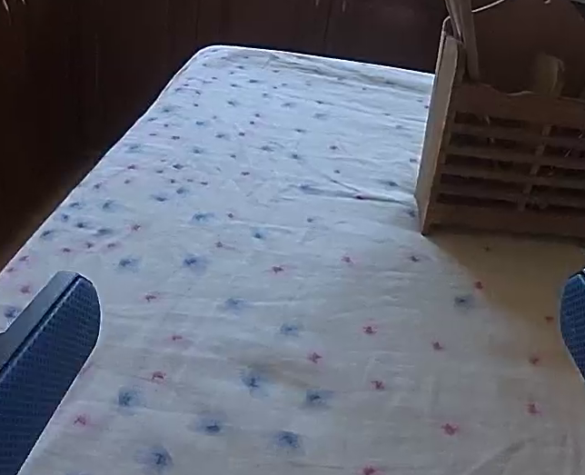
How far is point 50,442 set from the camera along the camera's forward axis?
22.7 centimetres

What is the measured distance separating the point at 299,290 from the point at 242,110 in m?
0.25

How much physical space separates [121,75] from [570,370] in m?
1.53

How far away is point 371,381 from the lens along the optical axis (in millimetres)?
282

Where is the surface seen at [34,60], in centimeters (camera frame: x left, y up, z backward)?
(66.9, 42.1, -127.4)

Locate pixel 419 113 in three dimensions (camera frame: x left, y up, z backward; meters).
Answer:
(-0.131, 0.126, -0.561)

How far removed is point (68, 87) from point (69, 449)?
1.48m

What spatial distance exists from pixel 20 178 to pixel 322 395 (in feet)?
4.36

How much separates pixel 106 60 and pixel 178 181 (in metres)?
1.30

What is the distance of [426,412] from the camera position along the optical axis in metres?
0.27

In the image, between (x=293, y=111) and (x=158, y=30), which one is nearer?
(x=293, y=111)

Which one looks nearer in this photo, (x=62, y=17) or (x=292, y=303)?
(x=292, y=303)

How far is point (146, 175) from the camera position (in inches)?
16.37

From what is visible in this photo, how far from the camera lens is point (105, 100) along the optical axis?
1.61 meters

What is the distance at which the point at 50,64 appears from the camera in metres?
1.36

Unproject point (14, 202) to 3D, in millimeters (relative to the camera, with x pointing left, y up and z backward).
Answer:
(736, 60, -1359)

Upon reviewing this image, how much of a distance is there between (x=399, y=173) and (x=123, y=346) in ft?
0.90

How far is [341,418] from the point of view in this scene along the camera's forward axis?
262 millimetres

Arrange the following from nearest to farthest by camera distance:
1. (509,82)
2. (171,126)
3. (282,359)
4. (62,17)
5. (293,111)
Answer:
1. (282,359)
2. (509,82)
3. (171,126)
4. (293,111)
5. (62,17)

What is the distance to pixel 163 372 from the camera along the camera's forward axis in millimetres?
272

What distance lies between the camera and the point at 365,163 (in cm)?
47.0

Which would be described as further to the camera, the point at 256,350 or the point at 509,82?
the point at 509,82

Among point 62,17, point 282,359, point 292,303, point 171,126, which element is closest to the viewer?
point 282,359
